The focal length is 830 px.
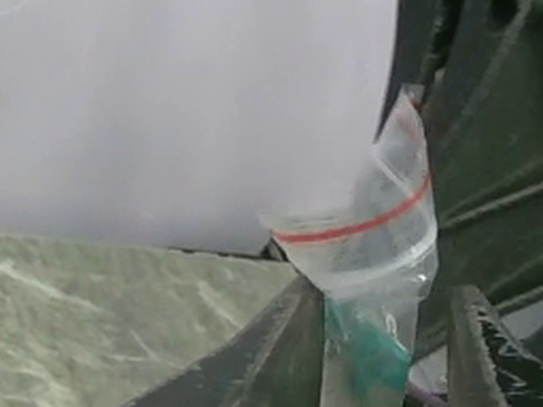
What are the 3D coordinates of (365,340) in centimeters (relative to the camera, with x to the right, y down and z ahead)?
(1.8, 2.6, 15.7)

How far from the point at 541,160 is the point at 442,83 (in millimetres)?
26

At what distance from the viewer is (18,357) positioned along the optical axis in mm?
497

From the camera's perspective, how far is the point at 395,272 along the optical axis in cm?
15.8

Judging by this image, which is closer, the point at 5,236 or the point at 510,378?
the point at 510,378

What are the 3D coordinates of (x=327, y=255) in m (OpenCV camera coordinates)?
(0.011, 0.010, 0.161)

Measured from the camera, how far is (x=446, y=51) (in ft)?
0.570

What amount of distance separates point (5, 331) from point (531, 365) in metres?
0.453

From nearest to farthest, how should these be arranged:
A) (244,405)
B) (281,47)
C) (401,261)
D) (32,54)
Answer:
(244,405)
(401,261)
(32,54)
(281,47)

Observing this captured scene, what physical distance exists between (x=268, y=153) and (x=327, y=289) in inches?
19.61

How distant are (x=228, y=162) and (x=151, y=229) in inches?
3.12

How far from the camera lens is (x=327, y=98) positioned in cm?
63.7

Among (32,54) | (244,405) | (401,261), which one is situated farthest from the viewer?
(32,54)

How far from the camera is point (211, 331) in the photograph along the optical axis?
0.572 m

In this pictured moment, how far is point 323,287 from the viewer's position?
0.158 m

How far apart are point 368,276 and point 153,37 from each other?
43.4 cm

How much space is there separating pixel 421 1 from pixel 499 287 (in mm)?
64

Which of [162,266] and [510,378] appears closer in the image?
[510,378]

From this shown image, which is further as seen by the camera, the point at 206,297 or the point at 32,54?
the point at 206,297

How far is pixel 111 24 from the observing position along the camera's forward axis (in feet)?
1.808

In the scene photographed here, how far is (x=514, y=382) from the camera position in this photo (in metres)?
0.093

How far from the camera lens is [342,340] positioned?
0.157 meters

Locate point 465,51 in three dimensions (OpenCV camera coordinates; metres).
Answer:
(0.039, -0.031, 0.163)
